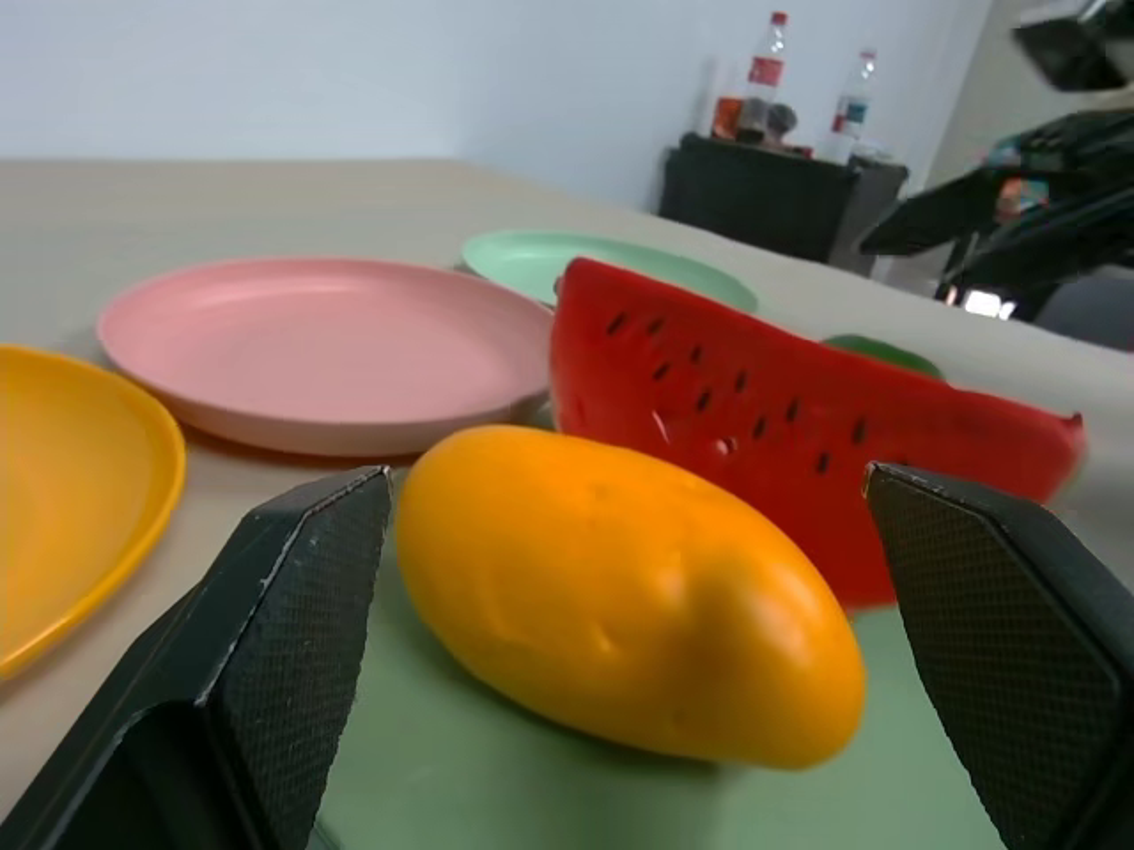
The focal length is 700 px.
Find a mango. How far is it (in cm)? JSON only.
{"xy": [608, 588], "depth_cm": 13.0}
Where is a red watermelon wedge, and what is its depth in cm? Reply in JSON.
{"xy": [663, 372], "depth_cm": 20.8}
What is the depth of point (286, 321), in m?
0.341
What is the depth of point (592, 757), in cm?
15.1
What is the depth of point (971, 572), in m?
0.076
